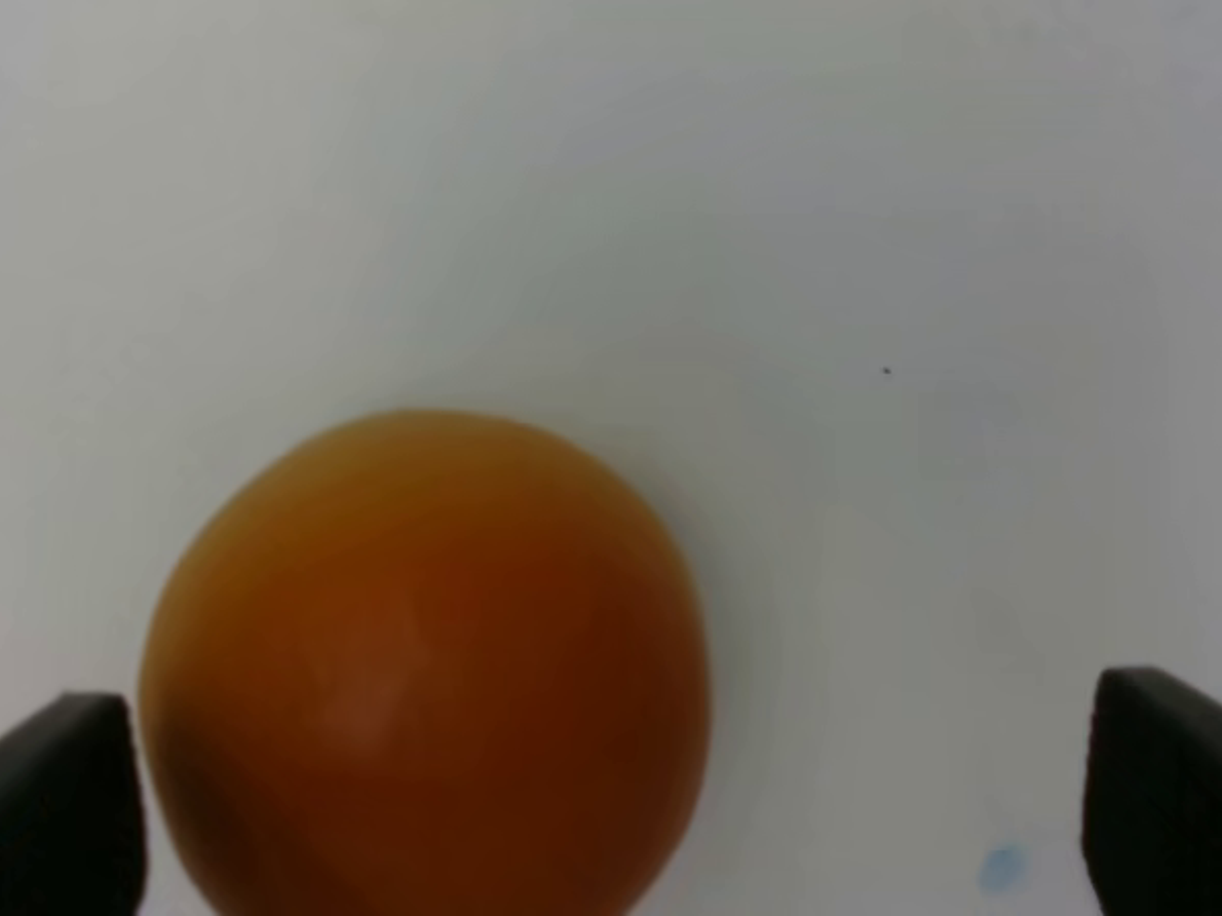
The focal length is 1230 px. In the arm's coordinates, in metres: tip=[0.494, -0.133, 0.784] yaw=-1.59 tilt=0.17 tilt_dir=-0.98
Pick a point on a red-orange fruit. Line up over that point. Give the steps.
Red-orange fruit: at (426, 658)
Going straight down, the gripper lands at: (611, 729)
Gap right in the picture ~ -0.018 m
Gap up in the picture ~ 0.010 m
Picture right, in the arm's axes = (cos(yaw), sin(yaw)) = (cos(-1.59), sin(-1.59)) = (-0.019, -1.000)
Picture up, in the arm's axes = (-sin(yaw), cos(yaw)) = (1.000, -0.019)
Move = gap right * picture right + gap up * picture up = -0.018 * (-0.019, -1.000) + 0.010 * (1.000, -0.019) = (0.010, 0.018) m
Goal = tip + move = (0.494, -0.133) + (0.010, 0.018) = (0.504, -0.115) m
Length of the move = sqrt(0.010**2 + 0.018**2) = 0.021 m
Lined up already (within 0.02 m)? 0.021 >= 0.02, so no
